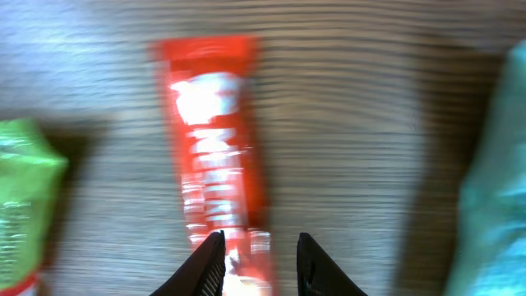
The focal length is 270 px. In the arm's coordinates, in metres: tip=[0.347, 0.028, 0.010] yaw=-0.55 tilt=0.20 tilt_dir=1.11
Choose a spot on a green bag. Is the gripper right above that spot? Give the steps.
Green bag: pixel (31, 164)
Going straight down, the gripper lands at: (261, 220)
Offset right in the picture ≈ -0.086 m
Offset up in the picture ≈ 0.026 m
Picture right, in the arm's axes = (cos(yaw), sin(yaw)) = (cos(-0.55), sin(-0.55)) = (0.853, -0.523)
Picture up, in the arm's axes = (-sin(yaw), cos(yaw)) = (0.523, 0.853)
Move = offset right × picture right + offset up × picture up = -0.086 × (0.853, -0.523) + 0.026 × (0.523, 0.853) = (-0.060, 0.067) m
Target = tip + move = (0.347, 0.028) + (-0.060, 0.067) = (0.287, 0.095) m
Distance to move = √((-0.060)² + 0.067²) = 0.090 m
Lined up (within 0.02 m)? 0.090 ≥ 0.02, so no
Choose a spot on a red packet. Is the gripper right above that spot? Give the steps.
Red packet: pixel (209, 62)
Going straight down, the gripper lands at: (261, 220)
Offset right in the picture ≈ -0.020 m
Offset up in the picture ≈ 0.064 m
Picture right, in the arm's axes = (cos(yaw), sin(yaw)) = (cos(-0.55), sin(-0.55)) = (0.853, -0.523)
Picture up, in the arm's axes = (-sin(yaw), cos(yaw)) = (0.523, 0.853)
Move = offset right × picture right + offset up × picture up = -0.020 × (0.853, -0.523) + 0.064 × (0.523, 0.853) = (0.016, 0.065) m
Target = tip + move = (0.347, 0.028) + (0.016, 0.065) = (0.363, 0.093) m
Distance to move = √(0.016² + 0.065²) = 0.067 m
Lined up (within 0.02 m)? 0.067 ≥ 0.02, so no
